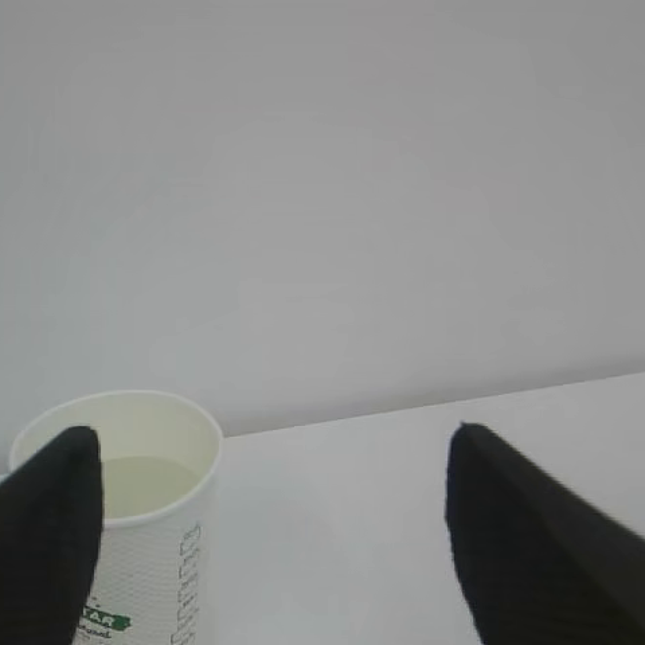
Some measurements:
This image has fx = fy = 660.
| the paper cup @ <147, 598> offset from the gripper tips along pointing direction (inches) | 3.8 |
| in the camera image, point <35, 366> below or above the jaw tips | above |
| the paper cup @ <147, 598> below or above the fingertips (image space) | below |
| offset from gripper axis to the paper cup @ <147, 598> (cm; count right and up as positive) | (-4.7, -12.6) |
